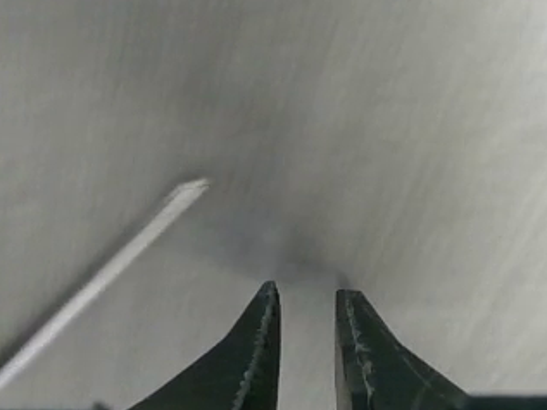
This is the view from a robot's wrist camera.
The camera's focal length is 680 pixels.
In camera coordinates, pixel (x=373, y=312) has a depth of 12.4 cm.
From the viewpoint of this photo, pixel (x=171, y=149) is 14.5 cm away.
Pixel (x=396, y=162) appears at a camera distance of 13.6 cm.
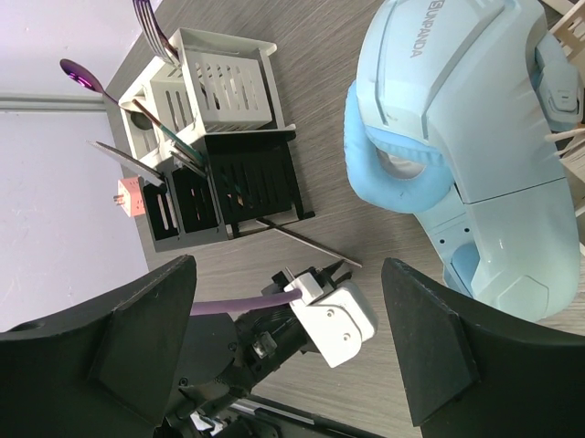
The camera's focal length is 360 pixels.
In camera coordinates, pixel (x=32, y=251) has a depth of 74.6 cm.
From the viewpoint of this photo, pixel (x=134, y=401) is 9.3 cm away.
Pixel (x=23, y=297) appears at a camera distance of 72.3 cm.
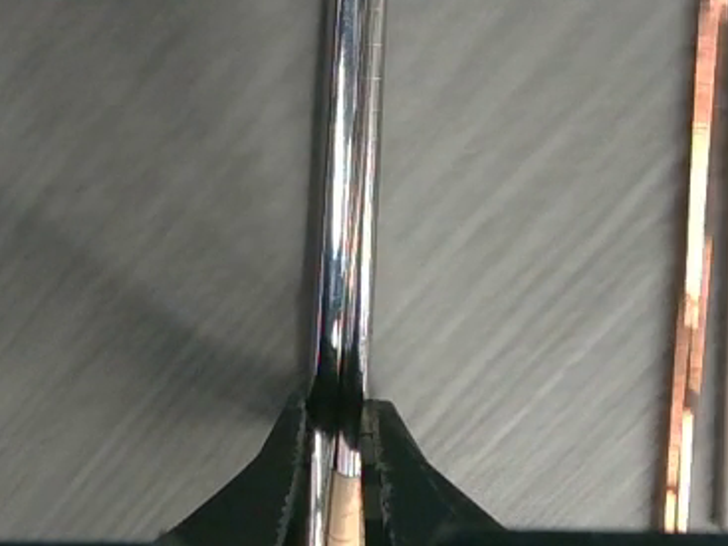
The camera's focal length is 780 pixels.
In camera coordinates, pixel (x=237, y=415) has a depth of 14.6 cm.
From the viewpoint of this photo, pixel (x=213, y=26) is 12.3 cm away.
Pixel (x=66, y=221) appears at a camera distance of 12.7 cm.
